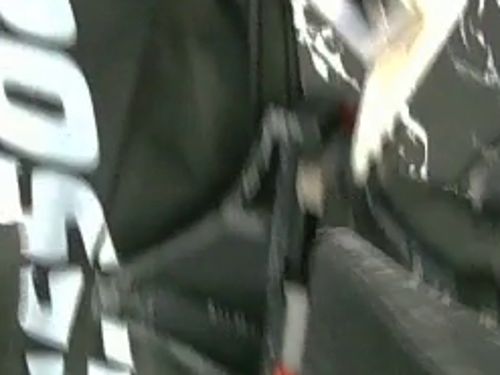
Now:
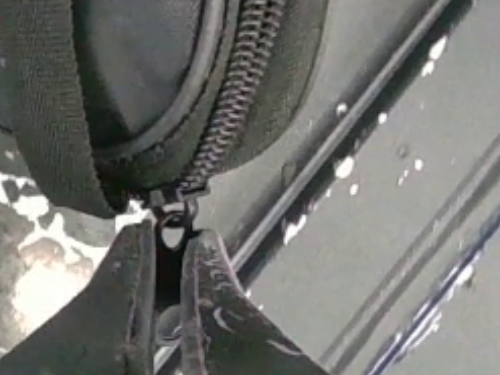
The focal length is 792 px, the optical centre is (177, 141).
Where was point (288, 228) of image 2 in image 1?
out of view
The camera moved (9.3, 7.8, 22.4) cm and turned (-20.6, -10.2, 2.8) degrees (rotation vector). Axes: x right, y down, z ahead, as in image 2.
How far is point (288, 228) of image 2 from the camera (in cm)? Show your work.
In image 1: out of view, so can't triangulate
Depth by eye: about 26.4 cm
